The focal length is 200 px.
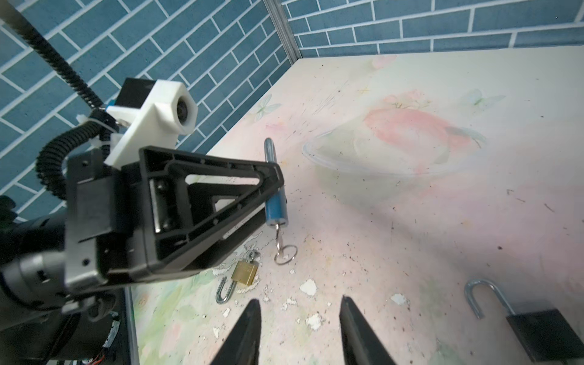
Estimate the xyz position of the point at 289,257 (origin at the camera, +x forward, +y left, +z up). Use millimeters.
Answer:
(292, 10, -88)

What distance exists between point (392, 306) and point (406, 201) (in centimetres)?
11.8

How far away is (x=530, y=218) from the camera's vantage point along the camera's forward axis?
20.1 centimetres

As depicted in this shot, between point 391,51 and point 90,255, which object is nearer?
point 90,255

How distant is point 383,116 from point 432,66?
5.27 inches

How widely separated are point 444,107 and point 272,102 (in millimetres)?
419

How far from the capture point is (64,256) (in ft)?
0.356

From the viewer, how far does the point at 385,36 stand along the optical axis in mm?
476

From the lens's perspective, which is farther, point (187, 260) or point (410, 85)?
point (410, 85)

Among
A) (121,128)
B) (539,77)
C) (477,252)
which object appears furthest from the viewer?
(539,77)

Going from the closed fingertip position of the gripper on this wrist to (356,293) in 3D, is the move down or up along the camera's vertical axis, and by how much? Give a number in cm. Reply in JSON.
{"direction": "down", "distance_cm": 5.7}

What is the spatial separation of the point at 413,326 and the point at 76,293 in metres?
0.244

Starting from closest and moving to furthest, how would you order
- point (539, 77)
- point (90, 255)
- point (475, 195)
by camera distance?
point (90, 255) → point (475, 195) → point (539, 77)

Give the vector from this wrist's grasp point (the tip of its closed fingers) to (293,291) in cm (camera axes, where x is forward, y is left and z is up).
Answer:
(16.9, 0.3, -7.0)

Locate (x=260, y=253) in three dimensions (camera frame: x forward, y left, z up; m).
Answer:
(0.318, 0.056, -0.090)

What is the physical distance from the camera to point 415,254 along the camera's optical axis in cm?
22.7

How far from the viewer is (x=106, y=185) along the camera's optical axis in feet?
0.327

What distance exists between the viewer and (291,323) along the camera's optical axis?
244 millimetres

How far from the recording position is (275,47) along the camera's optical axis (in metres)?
0.679

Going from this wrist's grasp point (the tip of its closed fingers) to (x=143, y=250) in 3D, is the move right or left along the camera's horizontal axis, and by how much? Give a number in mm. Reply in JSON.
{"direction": "left", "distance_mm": 74}

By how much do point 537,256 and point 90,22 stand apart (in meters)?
0.772

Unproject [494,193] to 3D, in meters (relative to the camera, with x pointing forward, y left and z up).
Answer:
(0.226, -0.217, -0.002)

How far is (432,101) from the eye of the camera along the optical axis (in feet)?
1.093

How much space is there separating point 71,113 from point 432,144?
703 mm

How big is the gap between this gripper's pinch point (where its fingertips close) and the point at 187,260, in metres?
0.063

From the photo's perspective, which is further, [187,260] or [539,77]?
[539,77]

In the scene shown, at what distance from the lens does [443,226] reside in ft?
0.754
